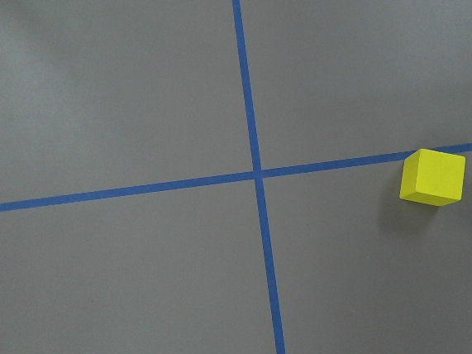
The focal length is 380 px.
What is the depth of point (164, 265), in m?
0.450
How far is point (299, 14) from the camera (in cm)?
49.7
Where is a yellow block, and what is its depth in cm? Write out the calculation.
Location: (432, 173)
Opposite edges: (402, 173), (462, 182)
Size in the image = sqrt((462 - 402)^2 + (182 - 173)^2) = 61 px
Physical size ≈ 6.5 cm
Depth = focal length * physical size / size in the image = 380 * 6.5 / 61 = 40.5 cm
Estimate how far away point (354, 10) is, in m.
0.497
